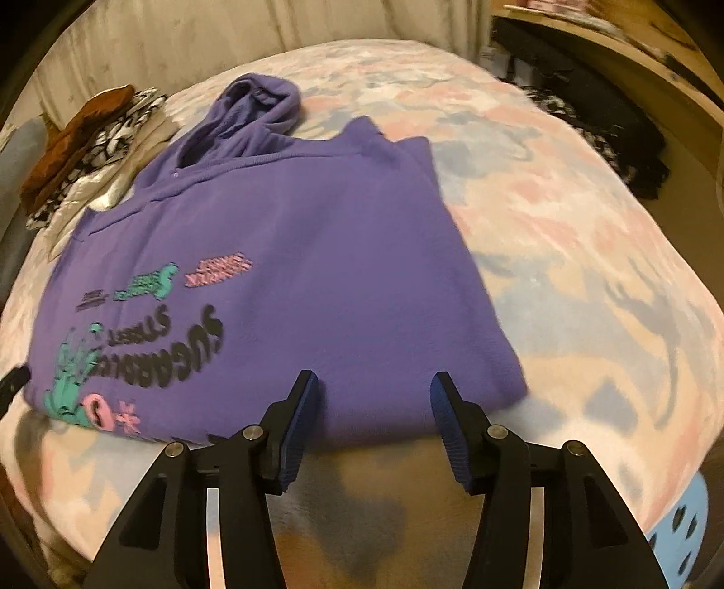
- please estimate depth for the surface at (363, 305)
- Somewhere near 14.8 cm.
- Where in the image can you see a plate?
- I can't answer that: there isn't a plate in the photo.
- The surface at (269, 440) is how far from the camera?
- Looks like 7.3 cm.
